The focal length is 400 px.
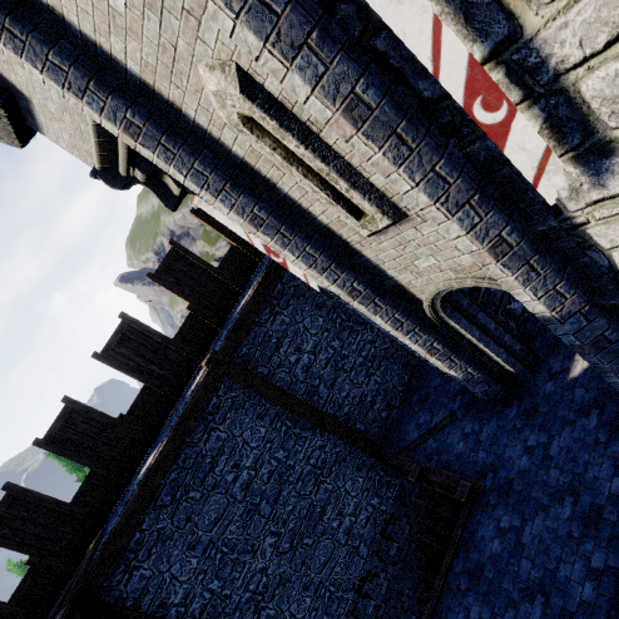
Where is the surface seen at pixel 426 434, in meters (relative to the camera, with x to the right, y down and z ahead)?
(2.77, 2.97, 9.11)

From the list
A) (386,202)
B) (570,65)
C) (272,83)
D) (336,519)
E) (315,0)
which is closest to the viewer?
(570,65)

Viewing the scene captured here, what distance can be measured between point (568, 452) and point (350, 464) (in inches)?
200

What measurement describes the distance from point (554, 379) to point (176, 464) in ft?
25.2

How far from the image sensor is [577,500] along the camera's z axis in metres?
5.67

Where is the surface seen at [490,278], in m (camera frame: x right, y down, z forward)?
(2.44, -0.39, 5.35)

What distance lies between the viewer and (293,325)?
966cm

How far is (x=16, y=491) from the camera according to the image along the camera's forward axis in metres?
7.85

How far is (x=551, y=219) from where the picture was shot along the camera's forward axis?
409cm

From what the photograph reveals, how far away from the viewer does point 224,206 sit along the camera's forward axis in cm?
614

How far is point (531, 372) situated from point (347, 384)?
4230 mm

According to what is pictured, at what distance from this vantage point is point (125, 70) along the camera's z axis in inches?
215

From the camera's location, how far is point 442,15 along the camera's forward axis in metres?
3.12

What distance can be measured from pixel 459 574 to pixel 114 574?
21.3 feet

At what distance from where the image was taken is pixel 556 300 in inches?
173

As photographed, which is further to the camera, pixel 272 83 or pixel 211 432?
pixel 211 432

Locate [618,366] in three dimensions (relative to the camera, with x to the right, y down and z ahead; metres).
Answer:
(3.89, 0.73, 4.82)

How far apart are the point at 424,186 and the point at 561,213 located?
1488 mm

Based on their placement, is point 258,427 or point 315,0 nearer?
point 315,0

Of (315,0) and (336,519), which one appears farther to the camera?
(336,519)

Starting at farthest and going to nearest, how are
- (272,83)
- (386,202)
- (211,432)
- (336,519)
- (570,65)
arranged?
(336,519)
(211,432)
(386,202)
(272,83)
(570,65)

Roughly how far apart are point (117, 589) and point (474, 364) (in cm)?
819

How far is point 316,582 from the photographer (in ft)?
29.7
